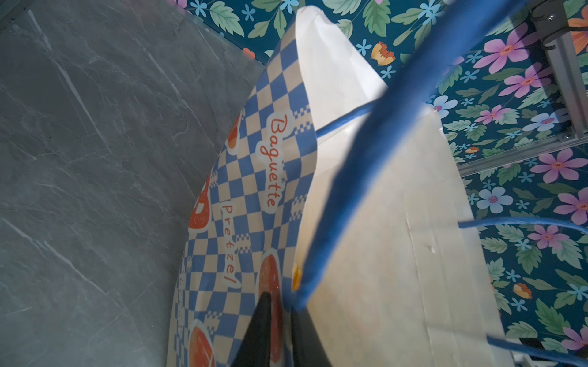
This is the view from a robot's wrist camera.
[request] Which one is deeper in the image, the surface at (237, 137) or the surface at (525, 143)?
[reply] surface at (525, 143)
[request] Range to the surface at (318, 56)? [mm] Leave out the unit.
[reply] 129
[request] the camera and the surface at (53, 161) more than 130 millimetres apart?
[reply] Yes.
